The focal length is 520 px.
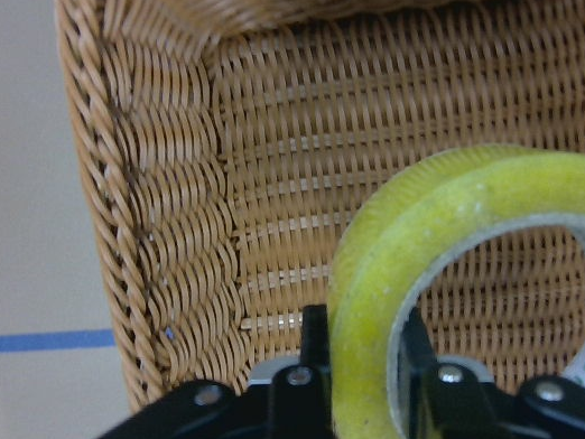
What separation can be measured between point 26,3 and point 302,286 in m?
0.19

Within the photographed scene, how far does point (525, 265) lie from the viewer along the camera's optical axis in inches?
9.94

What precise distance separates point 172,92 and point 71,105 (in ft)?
0.15

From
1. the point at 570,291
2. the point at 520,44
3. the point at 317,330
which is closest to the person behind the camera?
the point at 317,330

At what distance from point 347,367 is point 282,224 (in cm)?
13.2

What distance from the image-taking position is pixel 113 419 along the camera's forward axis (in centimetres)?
31.0

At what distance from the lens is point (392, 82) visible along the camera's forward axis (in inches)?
9.36

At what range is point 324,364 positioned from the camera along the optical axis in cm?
12.1

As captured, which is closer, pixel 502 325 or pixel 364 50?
pixel 364 50

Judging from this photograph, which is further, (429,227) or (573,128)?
(573,128)

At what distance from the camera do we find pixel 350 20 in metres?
0.23

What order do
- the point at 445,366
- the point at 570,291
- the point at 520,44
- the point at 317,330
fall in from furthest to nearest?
1. the point at 570,291
2. the point at 520,44
3. the point at 317,330
4. the point at 445,366

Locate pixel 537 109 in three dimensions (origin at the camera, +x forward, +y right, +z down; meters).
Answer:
(0.234, 0.113, -0.051)

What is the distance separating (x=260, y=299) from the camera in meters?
0.27

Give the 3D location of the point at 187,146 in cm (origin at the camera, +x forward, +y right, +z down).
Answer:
(23.6, -4.7, -3.3)

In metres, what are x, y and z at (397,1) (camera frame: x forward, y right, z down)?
(0.227, 0.046, -0.096)

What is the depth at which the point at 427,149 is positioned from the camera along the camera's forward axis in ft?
0.80

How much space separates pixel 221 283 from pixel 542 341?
16.6cm

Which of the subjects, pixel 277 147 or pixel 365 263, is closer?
pixel 365 263

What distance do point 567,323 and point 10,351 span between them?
0.977ft

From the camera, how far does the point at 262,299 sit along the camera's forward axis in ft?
0.89

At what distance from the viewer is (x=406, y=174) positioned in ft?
0.50

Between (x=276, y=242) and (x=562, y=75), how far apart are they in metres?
0.15
